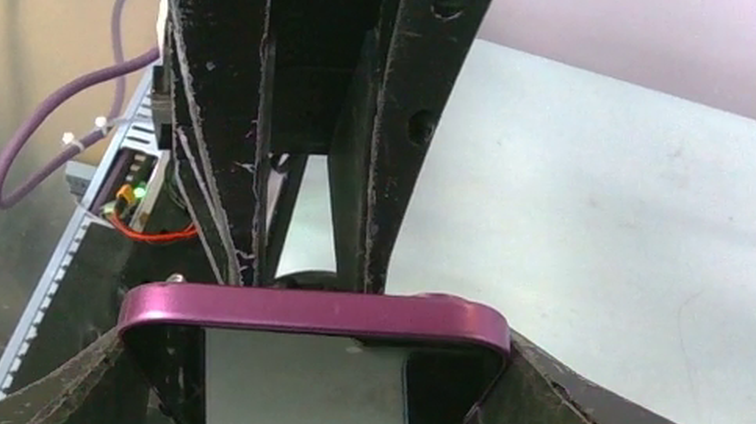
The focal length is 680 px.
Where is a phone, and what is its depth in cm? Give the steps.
Pixel: (320, 385)
Edge pixels: (154, 382), (482, 399)
Apparent span = sqrt((482 - 154)^2 + (399 - 382)^2) = 328 px
Physical span: about 6.4 cm
Depth = focal length * physical span / apparent span = 680 * 6.4 / 328 = 13.3 cm
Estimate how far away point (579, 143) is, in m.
0.594
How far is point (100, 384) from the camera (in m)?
0.114
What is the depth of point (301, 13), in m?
0.163
